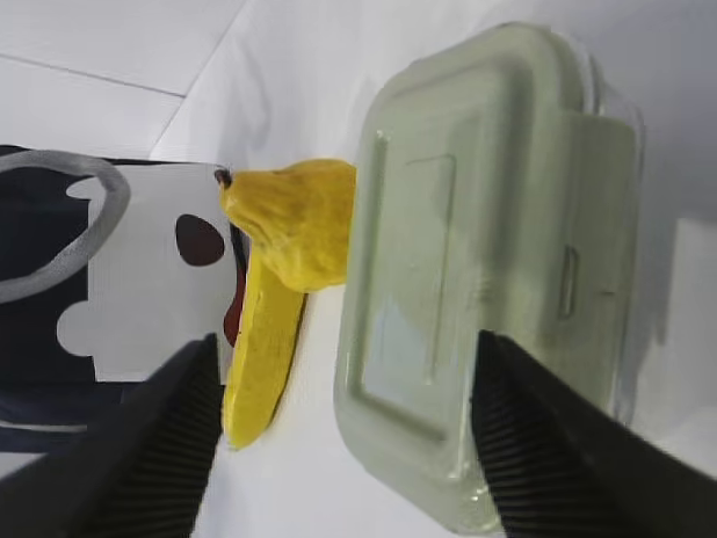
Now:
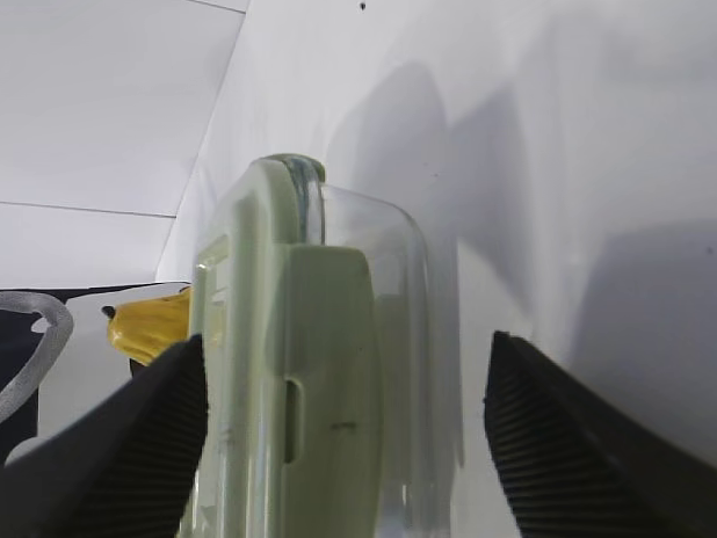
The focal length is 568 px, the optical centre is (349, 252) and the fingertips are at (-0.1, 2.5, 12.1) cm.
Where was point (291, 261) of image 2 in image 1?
[580, 129]
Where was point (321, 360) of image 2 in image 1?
[593, 233]
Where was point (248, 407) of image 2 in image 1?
[510, 270]
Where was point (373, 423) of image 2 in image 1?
[621, 296]
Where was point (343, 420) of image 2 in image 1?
[609, 289]
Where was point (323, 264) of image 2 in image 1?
[604, 135]
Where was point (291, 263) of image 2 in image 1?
[579, 131]
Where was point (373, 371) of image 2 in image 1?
[624, 249]
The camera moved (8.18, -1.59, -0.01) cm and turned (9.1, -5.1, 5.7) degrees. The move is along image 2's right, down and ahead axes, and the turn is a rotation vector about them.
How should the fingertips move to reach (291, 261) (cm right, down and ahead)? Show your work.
Same point in image 1: (580, 129)
Lens distortion: small
Corrected for the turn = (580, 129) rotated by (-9.1, 5.1, -5.7) degrees = (625, 193)
Parallax in x = 625 - 291 = 334 px
Pixels from centre = 625 - 349 = 276 px
Depth = (focal length * move right - pixels from centre * move ahead) / parallax = (568 * 8.18 - 276 * (-0.01)) / 334 = (4646.24 - (-2.76)) / 334 = 4649 / 334 = 13.9 cm
Right of the camera = (x - centre x) * depth / focal length = (291 - 349) * 13.9 / 568 = -1.4 cm
Down from the camera = (y - centre y) * depth / focal length = (261 - 252) * 13.9 / 568 = 0.2 cm
Offset = (right, down, depth) - fingertips = (-1.4, 0.2, 13.9) - (-0.1, 2.5, 12.1) = (-1.3, -2.3, 1.8) cm
Between the fingers? no
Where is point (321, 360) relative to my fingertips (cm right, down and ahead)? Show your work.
Same point in image 1: (593, 233)
Lens distortion: small
Corrected for the turn = (593, 233) rotated by (-9.1, 5.1, -5.7) degrees = (658, 297)
Parallax in x = 658 - 321 = 337 px
Pixels from centre = 658 - 349 = 309 px
Depth = (focal length * move right - pixels from centre * move ahead) / parallax = (568 * 8.18 - 309 * (-0.01)) / 337 = (4646.24 - (-3.09)) / 337 = 4649.33 / 337 = 13.8 cm
Right of the camera = (x - centre x) * depth / focal length = (321 - 349) * 13.8 / 568 = -0.7 cm
Down from the camera = (y - centre y) * depth / focal length = (360 - 252) * 13.8 / 568 = 2.6 cm
Offset = (right, down, depth) - fingertips = (-0.7, 2.6, 13.8) - (-0.1, 2.5, 12.1) = (-0.6, 0.1, 1.7) cm
Between the fingers? no
